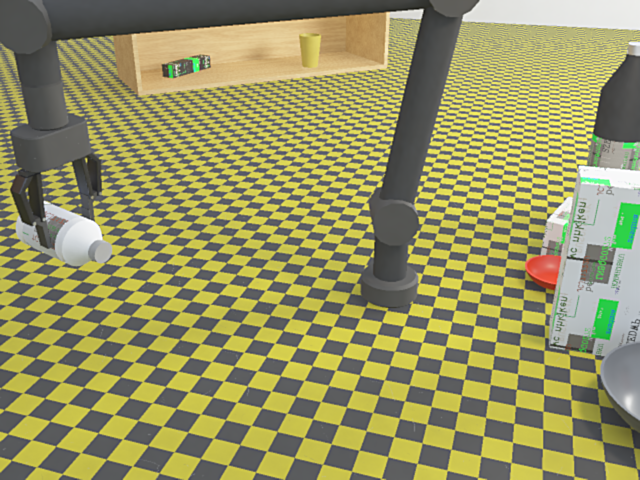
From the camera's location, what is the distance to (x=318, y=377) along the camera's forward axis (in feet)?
2.63

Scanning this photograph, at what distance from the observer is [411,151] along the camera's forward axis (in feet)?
2.81

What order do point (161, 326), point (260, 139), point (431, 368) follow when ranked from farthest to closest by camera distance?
point (260, 139) → point (161, 326) → point (431, 368)

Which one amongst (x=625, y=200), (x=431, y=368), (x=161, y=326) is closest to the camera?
(x=625, y=200)

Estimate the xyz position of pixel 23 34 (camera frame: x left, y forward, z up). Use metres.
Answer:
(0.337, 0.755, 0.234)

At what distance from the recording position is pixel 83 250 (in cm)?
89.4

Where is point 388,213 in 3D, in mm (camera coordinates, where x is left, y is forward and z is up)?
(-91, 882, 35)

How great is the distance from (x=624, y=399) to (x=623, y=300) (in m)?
0.12

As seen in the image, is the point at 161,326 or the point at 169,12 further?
the point at 161,326

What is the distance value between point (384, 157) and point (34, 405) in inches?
38.46

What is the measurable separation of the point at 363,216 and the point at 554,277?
36.3cm

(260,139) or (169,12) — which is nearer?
(169,12)

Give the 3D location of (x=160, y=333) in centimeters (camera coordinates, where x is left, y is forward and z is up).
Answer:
(21.2, 88.5, -12.5)

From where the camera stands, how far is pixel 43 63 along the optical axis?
2.581 feet

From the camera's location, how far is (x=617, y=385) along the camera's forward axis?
30.05 inches

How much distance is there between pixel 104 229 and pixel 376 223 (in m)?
0.54

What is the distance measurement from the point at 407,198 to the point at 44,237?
0.49m

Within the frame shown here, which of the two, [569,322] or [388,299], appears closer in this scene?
[569,322]

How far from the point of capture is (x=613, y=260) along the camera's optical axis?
0.79 m

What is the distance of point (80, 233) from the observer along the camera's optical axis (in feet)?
2.94

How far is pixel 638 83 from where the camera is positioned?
3.589 feet

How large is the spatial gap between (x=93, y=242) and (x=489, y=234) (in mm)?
658

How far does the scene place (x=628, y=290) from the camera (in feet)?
2.61
